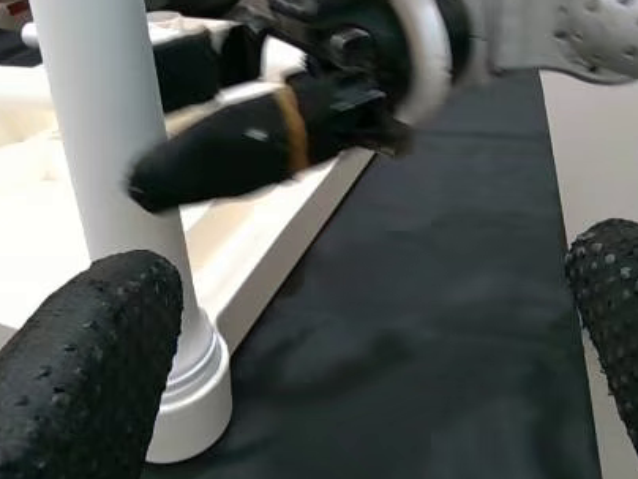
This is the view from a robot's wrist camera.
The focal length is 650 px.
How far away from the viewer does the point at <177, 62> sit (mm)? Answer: 245 millimeters
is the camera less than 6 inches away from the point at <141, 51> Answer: No
